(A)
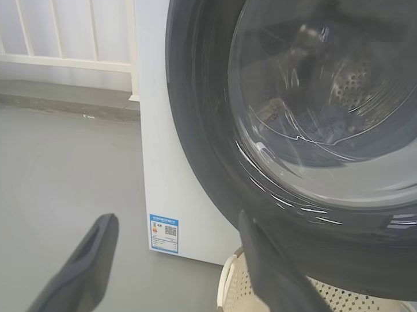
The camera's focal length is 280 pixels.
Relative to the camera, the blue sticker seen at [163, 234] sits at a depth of 64.9 centimeters.
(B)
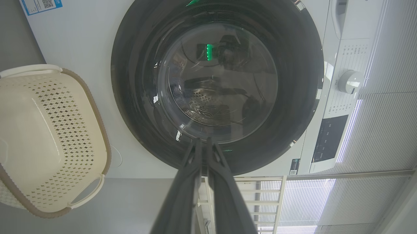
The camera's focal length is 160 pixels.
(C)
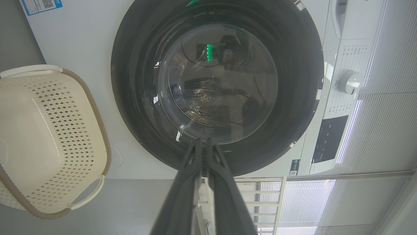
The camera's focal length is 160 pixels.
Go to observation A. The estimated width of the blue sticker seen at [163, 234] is 7.0 centimeters.
